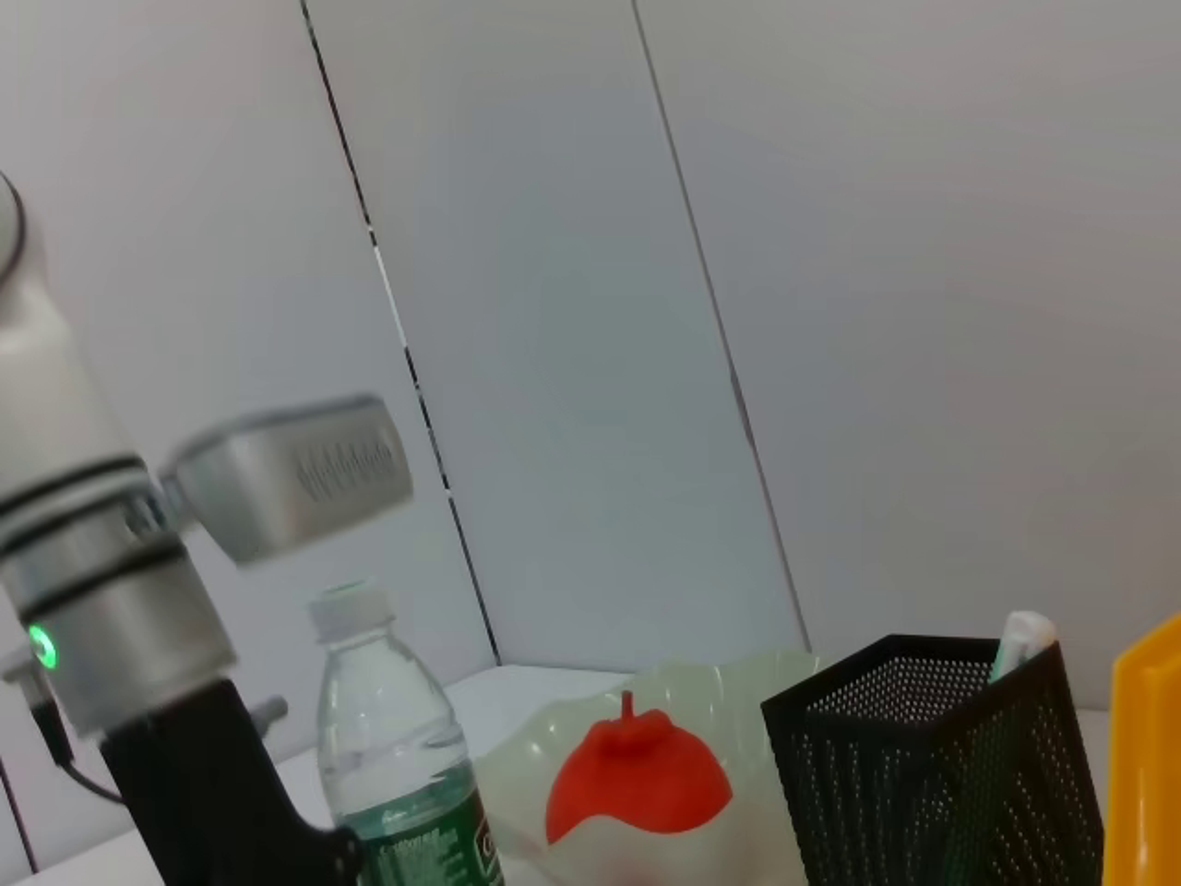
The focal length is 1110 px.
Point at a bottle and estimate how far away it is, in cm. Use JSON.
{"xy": [395, 766], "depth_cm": 44.4}
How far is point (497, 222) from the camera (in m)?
0.869
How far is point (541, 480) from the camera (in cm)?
91.1
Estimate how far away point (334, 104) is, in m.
1.009
